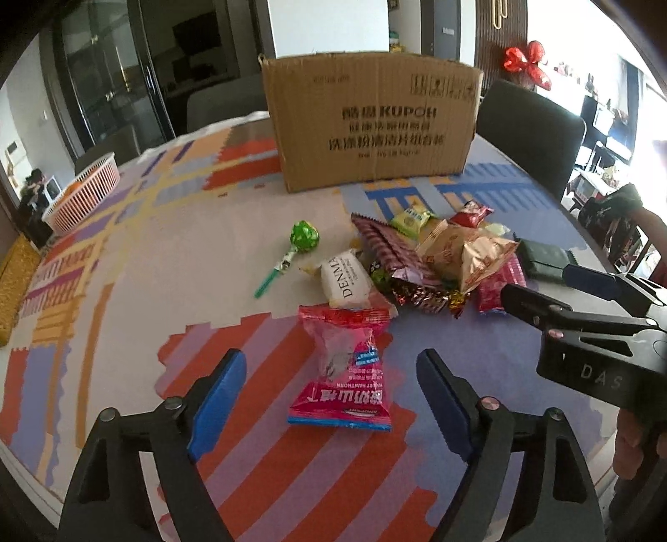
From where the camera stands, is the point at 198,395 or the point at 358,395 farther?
the point at 358,395

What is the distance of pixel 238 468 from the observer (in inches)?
4.72

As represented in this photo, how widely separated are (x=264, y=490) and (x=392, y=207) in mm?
267

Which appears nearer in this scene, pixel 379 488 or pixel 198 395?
pixel 198 395

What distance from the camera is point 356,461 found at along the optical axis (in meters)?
0.121

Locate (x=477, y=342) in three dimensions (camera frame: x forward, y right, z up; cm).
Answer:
(15.8, 10.5, -4.2)

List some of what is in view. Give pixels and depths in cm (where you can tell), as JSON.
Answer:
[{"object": "red hawthorn packet", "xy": [346, 371], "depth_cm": 12.8}, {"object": "green lollipop", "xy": [302, 240], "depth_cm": 20.6}, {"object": "white DENMA packet", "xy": [346, 282], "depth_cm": 16.7}, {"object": "cardboard box", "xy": [371, 121], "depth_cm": 21.7}, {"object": "yellow woven mat", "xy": [15, 284]}]

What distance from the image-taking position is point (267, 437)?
0.133m

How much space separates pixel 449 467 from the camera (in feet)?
0.364

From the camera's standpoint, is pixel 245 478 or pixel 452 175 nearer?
pixel 245 478

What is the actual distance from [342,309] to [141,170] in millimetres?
620

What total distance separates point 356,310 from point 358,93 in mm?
198

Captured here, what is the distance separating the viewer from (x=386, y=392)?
0.145m

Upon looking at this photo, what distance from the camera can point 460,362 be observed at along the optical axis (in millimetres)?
151

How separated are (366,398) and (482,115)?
0.906 meters

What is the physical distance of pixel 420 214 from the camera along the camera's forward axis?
22.1cm

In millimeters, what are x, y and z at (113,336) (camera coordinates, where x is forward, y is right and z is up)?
(181, -214, -52)

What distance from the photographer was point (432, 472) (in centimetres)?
11.1
